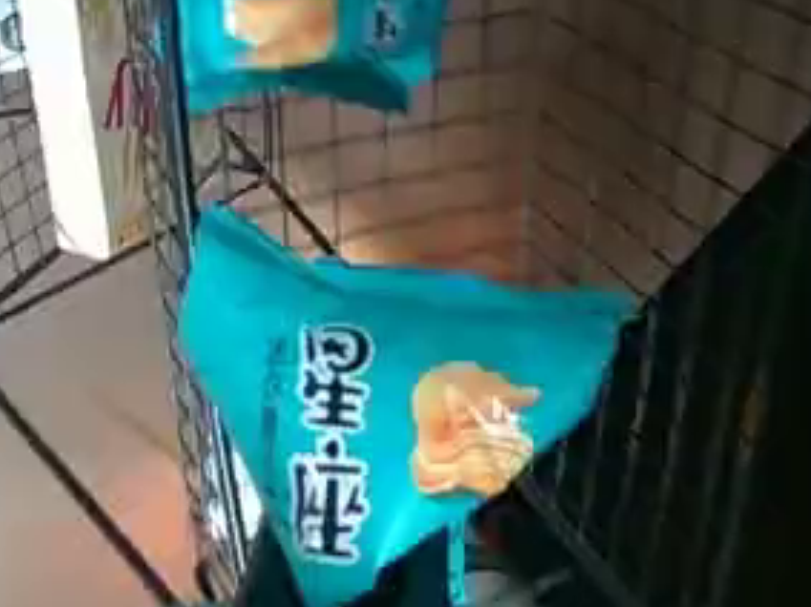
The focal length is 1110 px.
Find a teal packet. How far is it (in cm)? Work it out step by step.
Location: (382, 396)
Endpoints: (342, 602), (414, 269)
Apparent size = √((414 − 342)² + (602 − 269)²) = 341 px
True size ≈ 4.1 cm
Depth = focal length × true size / apparent size = 1110 × 4.1 / 341 = 13.3 cm
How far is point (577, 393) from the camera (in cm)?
13.5
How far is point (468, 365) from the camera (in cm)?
13.3
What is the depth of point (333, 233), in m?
0.709
